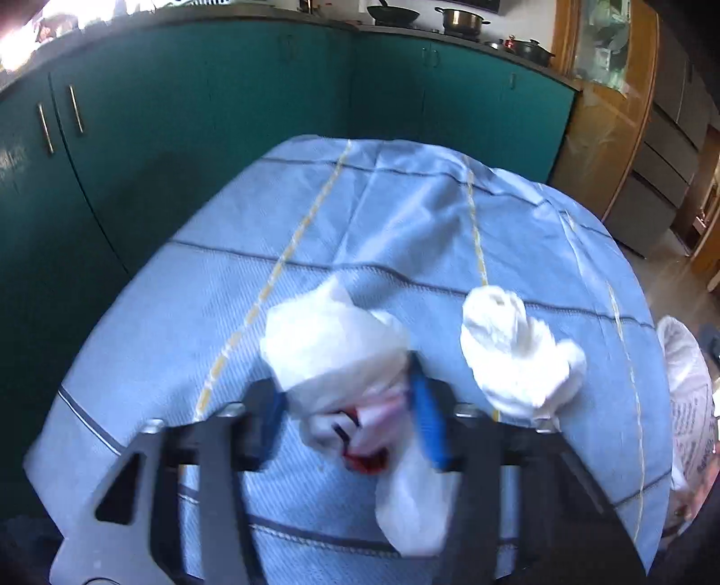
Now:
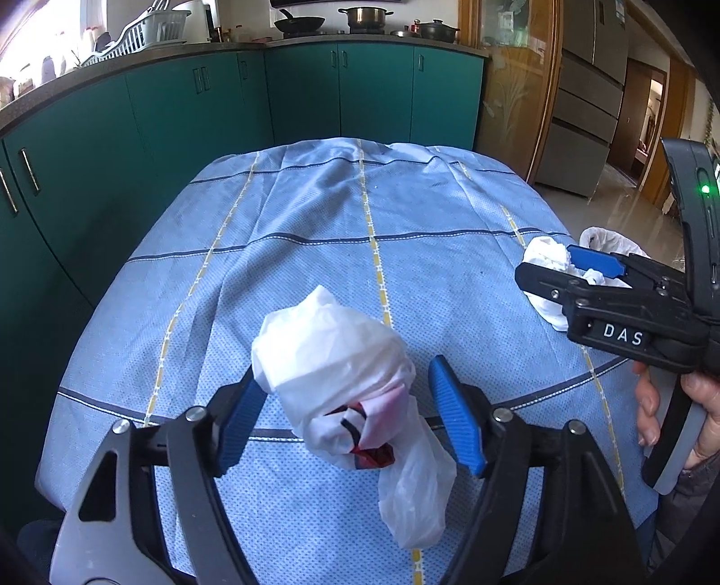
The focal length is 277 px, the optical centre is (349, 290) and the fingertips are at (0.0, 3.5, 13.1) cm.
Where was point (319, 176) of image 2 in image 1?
[425, 193]
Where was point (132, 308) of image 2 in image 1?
[166, 315]
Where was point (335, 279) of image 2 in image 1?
[443, 347]
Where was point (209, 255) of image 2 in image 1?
[278, 268]
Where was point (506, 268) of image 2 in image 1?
[606, 367]
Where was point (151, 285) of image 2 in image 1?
[195, 290]
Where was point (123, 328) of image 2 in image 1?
[149, 343]
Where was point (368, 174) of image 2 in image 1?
[478, 204]
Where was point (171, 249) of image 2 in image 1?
[227, 244]
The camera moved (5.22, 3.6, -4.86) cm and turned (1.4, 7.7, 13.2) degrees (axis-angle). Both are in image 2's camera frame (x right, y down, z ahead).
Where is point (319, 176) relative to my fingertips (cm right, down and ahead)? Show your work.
Match in image 1: (425, 193)
Lens distortion: too large to triangulate
Depth by eye ≈ 30.8 cm
Right of the camera ≈ -3.5 cm
Down from the camera ≈ -13.5 cm
Offset = (right, down, depth) - fingertips = (-3.5, -13.5, 30.8) - (0.0, 3.5, 13.1) = (-3.5, -17.0, 17.7) cm
Between the fingers? no
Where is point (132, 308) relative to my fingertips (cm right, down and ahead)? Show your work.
Match in image 1: (166, 315)
Lens distortion: too large to triangulate
Depth by eye ≈ 18.7 cm
Right of the camera ≈ -18.9 cm
Down from the camera ≈ 1.5 cm
Offset = (right, down, depth) - fingertips = (-18.9, 1.5, 18.7) - (0.0, 3.5, 13.1) = (-18.9, -2.0, 5.6) cm
Between the fingers? no
